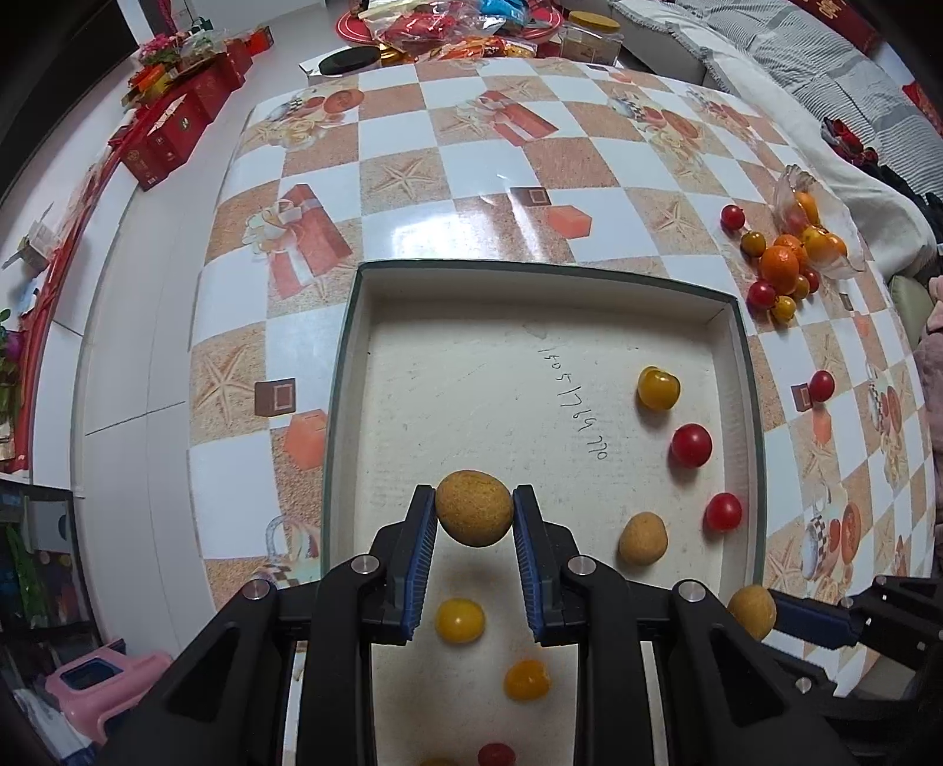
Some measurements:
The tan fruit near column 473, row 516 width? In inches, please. About 1.0 in.
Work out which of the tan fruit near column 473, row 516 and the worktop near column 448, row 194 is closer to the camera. The tan fruit.
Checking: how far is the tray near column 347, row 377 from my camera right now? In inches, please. About 6.2 in.
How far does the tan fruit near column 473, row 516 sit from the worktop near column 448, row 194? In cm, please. About 20.8 cm.
